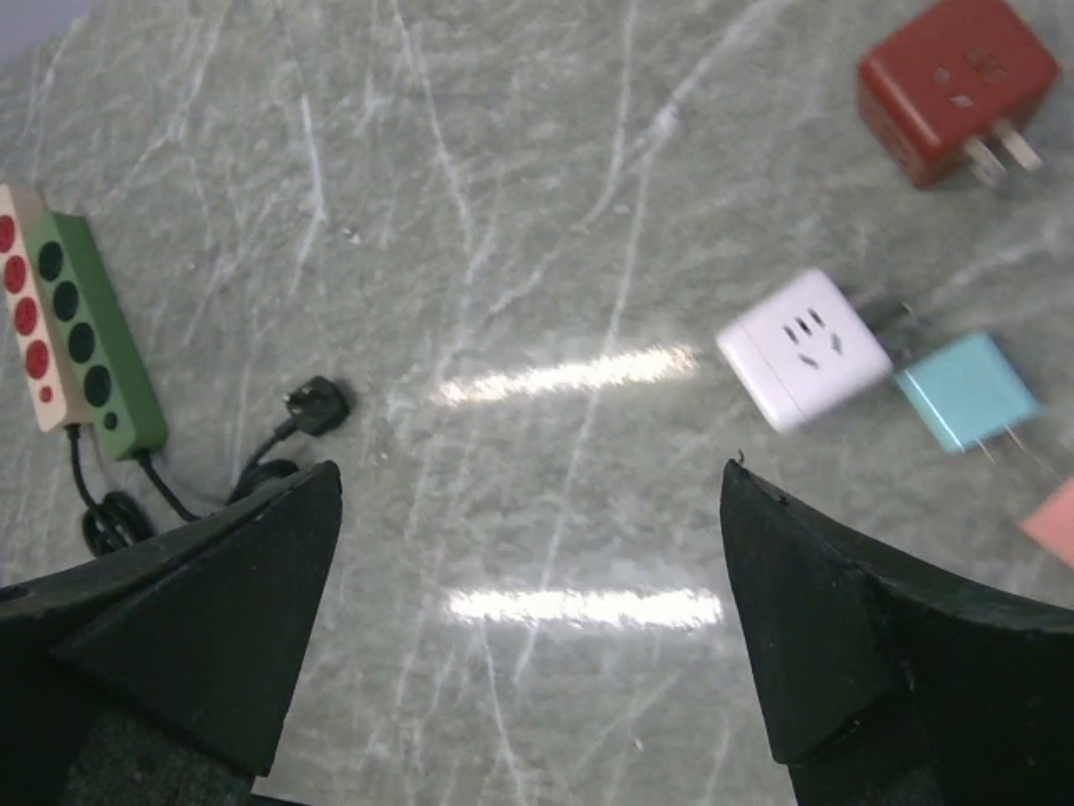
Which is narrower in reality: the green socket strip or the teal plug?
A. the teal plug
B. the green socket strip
A.

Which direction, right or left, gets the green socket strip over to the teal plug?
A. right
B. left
A.

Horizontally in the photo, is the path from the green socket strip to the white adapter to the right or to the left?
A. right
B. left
A.

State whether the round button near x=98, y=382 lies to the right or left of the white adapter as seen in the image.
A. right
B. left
B.

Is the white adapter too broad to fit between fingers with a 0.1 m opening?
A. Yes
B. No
B.

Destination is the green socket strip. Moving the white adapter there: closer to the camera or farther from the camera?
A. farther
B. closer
A.

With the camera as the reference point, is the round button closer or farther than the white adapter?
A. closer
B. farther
B.

